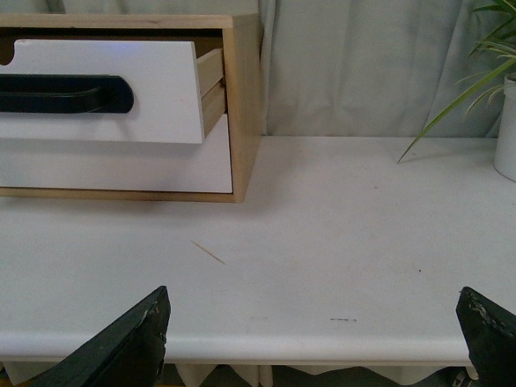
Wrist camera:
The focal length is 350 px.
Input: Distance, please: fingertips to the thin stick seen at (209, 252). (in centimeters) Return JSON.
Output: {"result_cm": 26.7}
